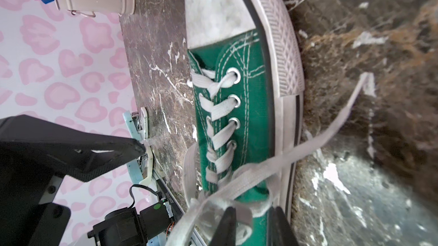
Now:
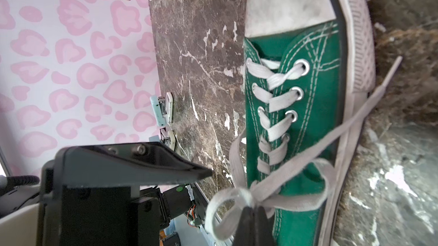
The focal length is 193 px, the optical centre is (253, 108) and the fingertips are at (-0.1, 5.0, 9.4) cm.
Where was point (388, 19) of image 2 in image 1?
[308, 26]
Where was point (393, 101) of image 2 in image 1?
[321, 102]
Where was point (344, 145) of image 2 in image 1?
[281, 148]
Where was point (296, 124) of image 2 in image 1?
[240, 131]
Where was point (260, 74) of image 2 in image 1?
[202, 84]
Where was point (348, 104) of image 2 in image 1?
[278, 108]
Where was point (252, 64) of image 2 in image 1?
[194, 75]
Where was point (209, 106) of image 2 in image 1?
[179, 118]
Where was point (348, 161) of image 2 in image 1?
[291, 164]
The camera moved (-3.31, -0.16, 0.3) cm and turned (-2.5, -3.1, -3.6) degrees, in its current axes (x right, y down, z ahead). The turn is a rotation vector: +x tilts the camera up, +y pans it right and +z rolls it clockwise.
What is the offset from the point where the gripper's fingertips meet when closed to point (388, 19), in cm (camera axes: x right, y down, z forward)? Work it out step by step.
Same point in image 1: (308, 26)
Lens distortion: small
Corrected for the turn = (308, 26) rotated by (2.5, 3.1, 3.6) degrees = (326, 18)
Disparity in x = 326 - 388 = -62 px
Pixels from centre = 326 - 253 = 73 px
Depth = (focal length * move right - pixels from centre * move ahead) / disparity = (193 * (-3.31) - 73 * 0.3) / (-62) = (-638.83 - 21.9) / (-62) = -660.73 / (-62) = 10.7 cm
Right of the camera ~ 7.6 cm
Down from the camera ~ -4.7 cm
From the fingertips = (right, down, depth) - fingertips = (7.6, -4.7, 10.7) - (-0.1, 5.0, 9.4) = (7.7, -9.7, 1.3) cm
Would closing now pinch that exact spot? no
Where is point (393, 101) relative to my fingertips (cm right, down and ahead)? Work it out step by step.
Same point in image 1: (321, 102)
Lens distortion: small
Corrected for the turn = (321, 102) rotated by (2.5, 3.1, 3.6) degrees = (334, 98)
Disparity in x = 334 - 393 = -59 px
Pixels from centre = 334 - 253 = 81 px
Depth = (focal length * move right - pixels from centre * move ahead) / disparity = (193 * (-3.31) - 81 * 0.3) / (-59) = (-638.83 - 24.3) / (-59) = -663.13 / (-59) = 11.2 cm
Right of the camera = (x - centre x) * depth / focal length = (393 - 253) * 11.2 / 193 = 8.1 cm
Down from the camera = (y - centre y) * depth / focal length = (101 - 108) * 11.2 / 193 = -0.4 cm
From the fingertips = (right, down, depth) - fingertips = (8.1, -0.4, 11.2) - (-0.1, 5.0, 9.4) = (8.2, -5.4, 1.8) cm
Would closing now pinch that exact spot? no
